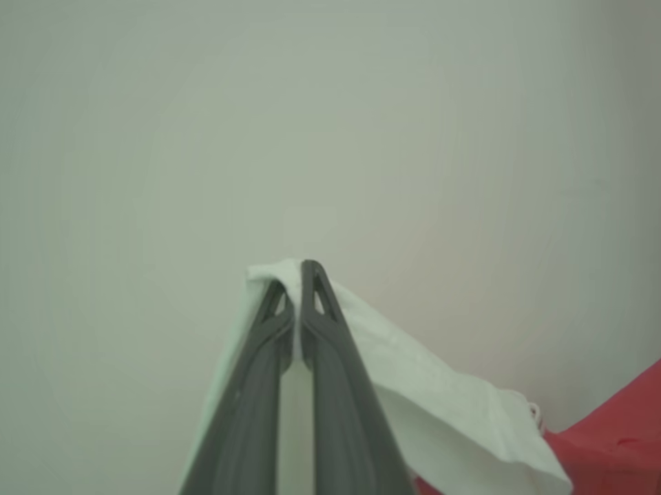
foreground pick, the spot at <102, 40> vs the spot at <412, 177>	spot at <102, 40>
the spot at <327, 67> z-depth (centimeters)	39.0
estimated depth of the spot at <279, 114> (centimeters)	35.9
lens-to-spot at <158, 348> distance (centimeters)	32.0
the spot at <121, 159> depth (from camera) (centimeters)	30.2
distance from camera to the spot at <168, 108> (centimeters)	31.8
